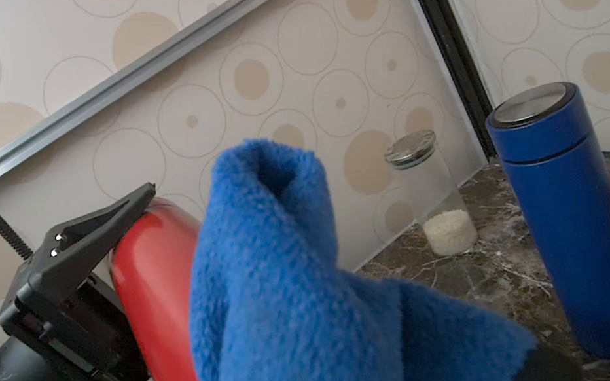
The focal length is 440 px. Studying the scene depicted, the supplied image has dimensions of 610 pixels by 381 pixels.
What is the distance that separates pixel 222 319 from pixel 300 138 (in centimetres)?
64.8

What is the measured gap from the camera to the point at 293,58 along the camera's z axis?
27.63 inches

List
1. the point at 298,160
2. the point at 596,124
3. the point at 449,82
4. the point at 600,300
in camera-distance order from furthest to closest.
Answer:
the point at 449,82
the point at 596,124
the point at 600,300
the point at 298,160

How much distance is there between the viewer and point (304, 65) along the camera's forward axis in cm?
71.0

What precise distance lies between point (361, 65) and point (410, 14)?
0.120 meters

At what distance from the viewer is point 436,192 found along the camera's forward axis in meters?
0.598

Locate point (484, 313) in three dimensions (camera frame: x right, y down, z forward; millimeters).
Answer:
(35, 23, 94)

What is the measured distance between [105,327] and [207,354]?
0.199m

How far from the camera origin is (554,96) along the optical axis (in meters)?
0.344

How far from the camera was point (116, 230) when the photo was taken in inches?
9.50

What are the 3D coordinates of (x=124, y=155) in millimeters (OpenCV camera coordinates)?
(-268, -49, 620)

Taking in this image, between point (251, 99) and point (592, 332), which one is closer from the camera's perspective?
point (592, 332)

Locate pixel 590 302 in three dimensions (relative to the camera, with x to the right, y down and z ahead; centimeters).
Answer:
(23.0, 8.5, 39.2)

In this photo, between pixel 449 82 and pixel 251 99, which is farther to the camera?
pixel 449 82

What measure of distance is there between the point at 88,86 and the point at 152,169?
0.468 ft

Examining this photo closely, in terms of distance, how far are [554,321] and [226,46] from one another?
0.524 m

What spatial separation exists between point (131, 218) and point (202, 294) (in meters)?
0.179

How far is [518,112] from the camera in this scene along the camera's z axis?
350 millimetres

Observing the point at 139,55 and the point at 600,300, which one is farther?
the point at 139,55

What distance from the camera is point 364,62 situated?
750 mm

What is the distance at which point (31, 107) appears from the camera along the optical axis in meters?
0.566

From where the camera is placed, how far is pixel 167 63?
1.968 feet

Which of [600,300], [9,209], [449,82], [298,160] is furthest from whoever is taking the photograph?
[449,82]
